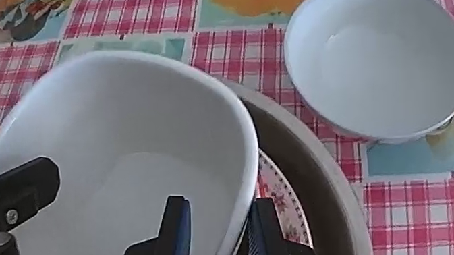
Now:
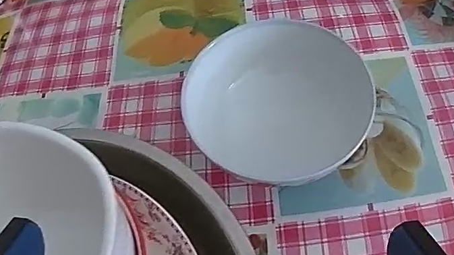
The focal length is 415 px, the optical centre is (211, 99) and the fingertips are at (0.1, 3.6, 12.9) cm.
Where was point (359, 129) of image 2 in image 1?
out of view
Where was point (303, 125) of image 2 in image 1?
[399, 86]
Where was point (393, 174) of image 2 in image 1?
out of view
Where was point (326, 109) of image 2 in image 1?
[422, 72]
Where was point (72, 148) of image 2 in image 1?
[205, 82]
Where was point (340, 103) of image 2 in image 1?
[436, 67]
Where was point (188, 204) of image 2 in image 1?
[294, 155]
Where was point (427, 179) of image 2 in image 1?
out of view
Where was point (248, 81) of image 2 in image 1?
[348, 36]
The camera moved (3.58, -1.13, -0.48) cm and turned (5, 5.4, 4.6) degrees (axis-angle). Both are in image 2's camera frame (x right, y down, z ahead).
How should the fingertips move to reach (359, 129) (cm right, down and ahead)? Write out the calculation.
Same point in image 1: out of view, so can't triangulate
Estimated depth: about 22.4 cm
Right of the camera: about 8.4 cm
Down from the camera: about 1.7 cm
Offset = (right, down, depth) - fingertips = (8.4, 1.7, 22.4) - (0.1, 3.6, 12.9) = (8.3, -1.9, 9.5) cm
If I closed now, would that point be between the fingertips? no
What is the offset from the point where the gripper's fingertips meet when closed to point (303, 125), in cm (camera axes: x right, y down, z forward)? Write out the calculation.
Same point in image 1: (399, 86)
Lens distortion: too large to triangulate
Estimated depth: about 25.5 cm
Right of the camera = (x - centre x) * depth / focal length = (303 - 211) * 25.5 / 415 = 5.7 cm
Down from the camera = (y - centre y) * depth / focal length = (125 - 99) * 25.5 / 415 = 1.6 cm
Offset = (right, down, depth) - fingertips = (5.7, 1.6, 25.5) - (0.1, 3.6, 12.9) = (5.6, -2.0, 12.6) cm
If I closed now, would that point be between the fingertips? no
